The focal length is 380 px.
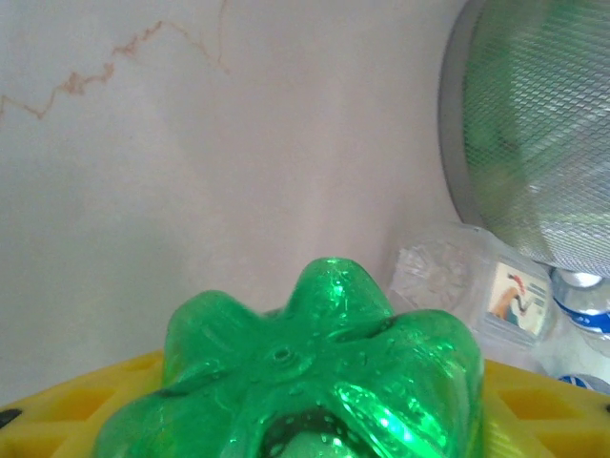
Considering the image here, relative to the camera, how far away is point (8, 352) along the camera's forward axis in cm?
12.1

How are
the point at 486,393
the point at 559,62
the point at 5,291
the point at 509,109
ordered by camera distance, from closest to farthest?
the point at 486,393, the point at 5,291, the point at 559,62, the point at 509,109

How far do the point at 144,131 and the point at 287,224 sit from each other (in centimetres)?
7.5

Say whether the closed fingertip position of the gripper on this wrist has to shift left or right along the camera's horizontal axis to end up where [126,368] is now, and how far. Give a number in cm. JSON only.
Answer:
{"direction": "left", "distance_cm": 3.9}

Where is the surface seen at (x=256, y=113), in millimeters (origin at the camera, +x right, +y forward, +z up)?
(-22, 167, 51)

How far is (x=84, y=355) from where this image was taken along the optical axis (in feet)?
0.441

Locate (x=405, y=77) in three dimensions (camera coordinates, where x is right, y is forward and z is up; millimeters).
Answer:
(60, 222, 90)

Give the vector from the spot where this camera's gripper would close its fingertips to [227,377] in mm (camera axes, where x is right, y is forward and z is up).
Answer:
(-14, -36, 12)

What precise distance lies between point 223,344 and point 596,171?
0.199m

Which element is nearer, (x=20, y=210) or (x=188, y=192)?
(x=20, y=210)

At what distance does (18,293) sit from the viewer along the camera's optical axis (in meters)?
0.122

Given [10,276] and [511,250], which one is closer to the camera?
[10,276]

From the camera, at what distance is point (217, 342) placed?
64 millimetres

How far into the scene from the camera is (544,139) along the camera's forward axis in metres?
0.193

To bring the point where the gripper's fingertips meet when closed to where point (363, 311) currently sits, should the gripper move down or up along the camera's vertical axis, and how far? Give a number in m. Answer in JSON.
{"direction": "up", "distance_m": 0.020}

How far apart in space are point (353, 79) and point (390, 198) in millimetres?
70

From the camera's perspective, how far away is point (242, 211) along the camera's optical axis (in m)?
0.167

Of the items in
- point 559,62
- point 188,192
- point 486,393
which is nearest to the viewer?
point 486,393

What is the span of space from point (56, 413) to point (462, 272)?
0.170 meters

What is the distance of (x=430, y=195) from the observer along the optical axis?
244 millimetres

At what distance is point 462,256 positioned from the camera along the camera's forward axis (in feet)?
0.609

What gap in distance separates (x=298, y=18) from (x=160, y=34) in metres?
0.068

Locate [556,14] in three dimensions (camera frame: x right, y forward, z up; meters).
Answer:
(0.127, 0.188, 0.108)

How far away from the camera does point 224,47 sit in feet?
0.512

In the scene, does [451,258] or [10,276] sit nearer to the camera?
[10,276]

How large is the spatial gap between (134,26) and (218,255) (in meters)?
0.093

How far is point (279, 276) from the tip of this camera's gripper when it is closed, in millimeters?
89
